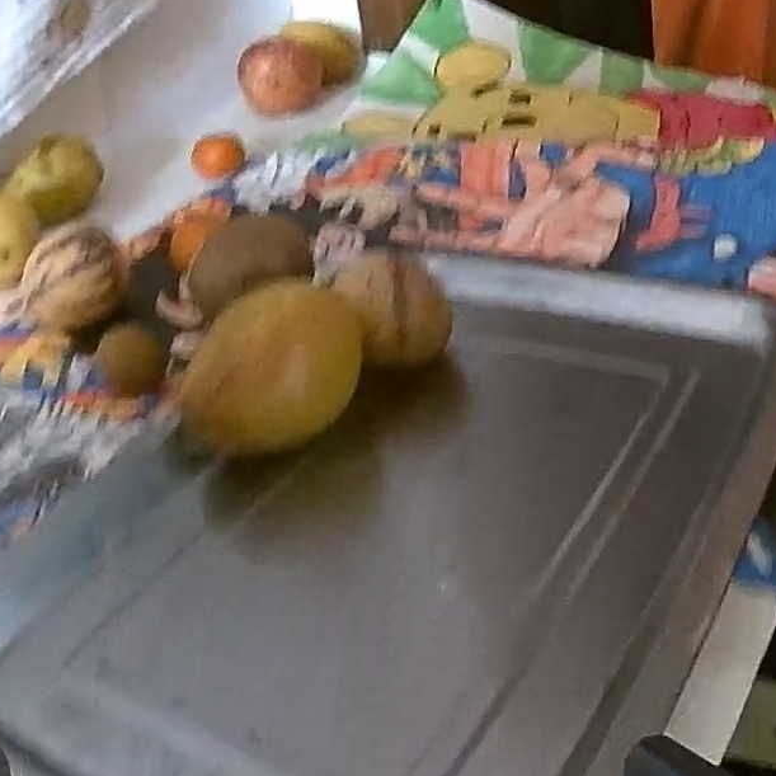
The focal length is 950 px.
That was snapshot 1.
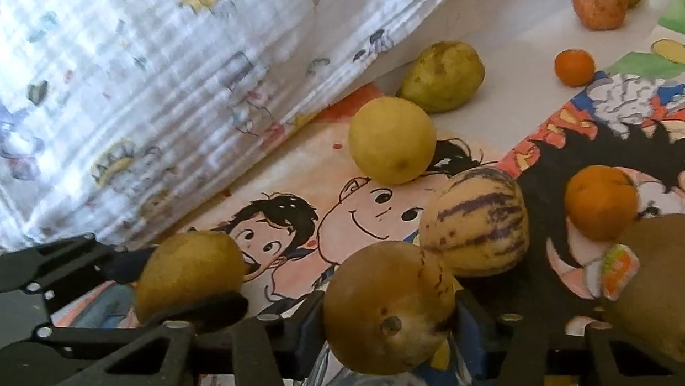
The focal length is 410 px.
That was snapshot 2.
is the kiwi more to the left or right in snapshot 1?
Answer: left
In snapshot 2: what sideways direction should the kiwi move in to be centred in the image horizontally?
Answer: left
